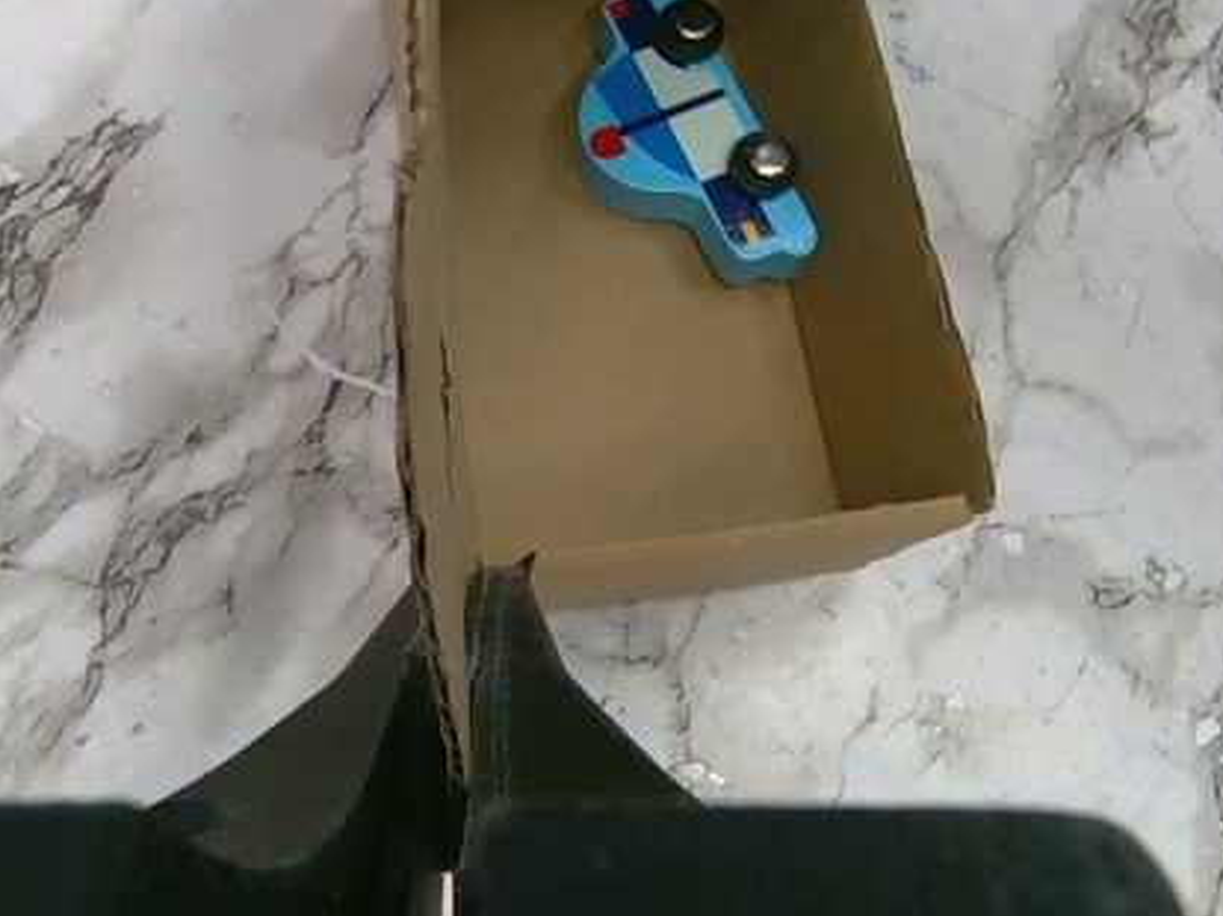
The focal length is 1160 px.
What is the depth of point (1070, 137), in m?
0.323
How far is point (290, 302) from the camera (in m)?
0.268
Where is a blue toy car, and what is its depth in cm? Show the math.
Pixel: (677, 149)
Edge pixels: (603, 6), (752, 281)
Size in pixels = √((752 - 603)² + (281 - 6)²) = 313 px
True size ≈ 7.6 cm
Distance = focal length × true size / size in pixels = 1160 × 7.6 / 313 = 28.2 cm
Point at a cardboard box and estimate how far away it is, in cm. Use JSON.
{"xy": [633, 426], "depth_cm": 26.9}
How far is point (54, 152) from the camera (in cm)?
26.5
